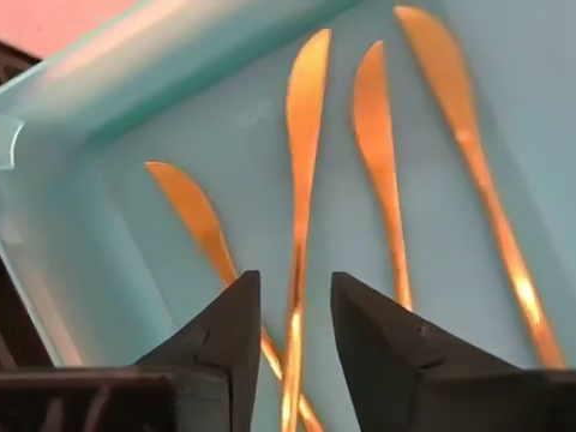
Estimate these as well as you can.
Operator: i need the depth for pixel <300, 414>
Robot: The distance from the camera to pixel <300, 414> is 184 mm.
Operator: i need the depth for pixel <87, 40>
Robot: The distance from the camera to pixel <87, 40> is 118 mm.
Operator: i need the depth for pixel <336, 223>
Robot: The distance from the camera to pixel <336, 223> is 175 mm.
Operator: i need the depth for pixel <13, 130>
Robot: The distance from the camera to pixel <13, 130> is 135 mm.
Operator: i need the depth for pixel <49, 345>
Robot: The distance from the camera to pixel <49, 345> is 128 mm.
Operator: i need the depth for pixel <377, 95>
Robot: The distance from the camera to pixel <377, 95> is 167 mm.
